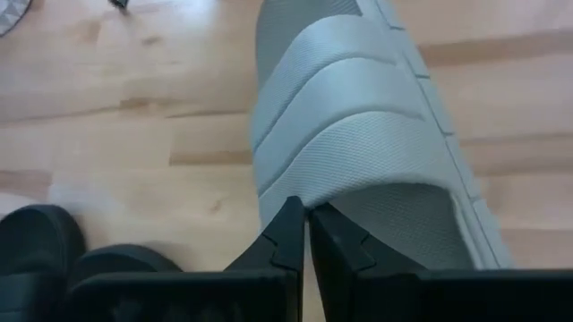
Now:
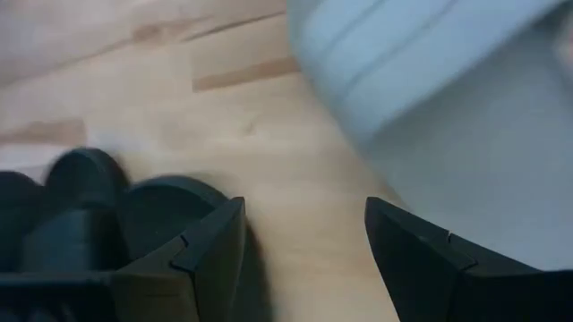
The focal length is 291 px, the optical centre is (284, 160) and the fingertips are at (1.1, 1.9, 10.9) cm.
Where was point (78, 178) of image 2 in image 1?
[29, 236]
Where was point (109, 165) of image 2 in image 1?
[68, 224]
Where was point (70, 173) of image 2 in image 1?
[21, 229]
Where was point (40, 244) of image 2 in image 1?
out of view
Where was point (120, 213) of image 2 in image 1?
[70, 281]
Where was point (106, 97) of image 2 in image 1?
[80, 156]
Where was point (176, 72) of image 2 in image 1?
[156, 144]
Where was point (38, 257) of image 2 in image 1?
out of view
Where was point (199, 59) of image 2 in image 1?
[180, 136]
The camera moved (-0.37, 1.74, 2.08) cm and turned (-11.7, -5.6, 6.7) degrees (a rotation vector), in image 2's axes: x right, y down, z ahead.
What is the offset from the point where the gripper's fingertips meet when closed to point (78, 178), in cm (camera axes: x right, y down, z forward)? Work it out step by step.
Match in image 1: (29, 236)
Lens distortion: small
With the camera's turn undone = (29, 236) rotated by (11.7, 5.6, -6.7) degrees = (90, 196)
Shift in y = 196 - 178 = 18 px
Pixels from centre = 196 - 160 = 36 px
Depth = (focal length * move down - pixels from centre * move ahead) / shift = (291 * 1.74 - 36 * 2.08) / 18 = (506.34 - 74.88) / 18 = 431.46 / 18 = 24.0 cm
Right of the camera ≈ -17.2 cm
Down from the camera ≈ 1.5 cm
Offset = (right, down, depth) - fingertips = (-17.2, 1.5, 24.0) - (1.1, 1.9, 10.9) = (-18.3, -0.4, 13.1) cm
Between the fingers? no
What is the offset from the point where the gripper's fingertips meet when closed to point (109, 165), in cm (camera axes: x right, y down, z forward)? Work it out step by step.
Match in image 1: (68, 224)
Lens distortion: small, but there's too little parallax to triangulate reliably
Estimated depth ≈ 24.7 cm
Right of the camera = (x - centre x) * depth / focal length = (109 - 284) * 24.7 / 291 = -14.9 cm
Down from the camera = (y - centre y) * depth / focal length = (165 - 160) * 24.7 / 291 = 0.4 cm
Offset = (right, down, depth) - fingertips = (-14.9, 0.4, 24.7) - (1.1, 1.9, 10.9) = (-16.0, -1.5, 13.8) cm
Between the fingers? no
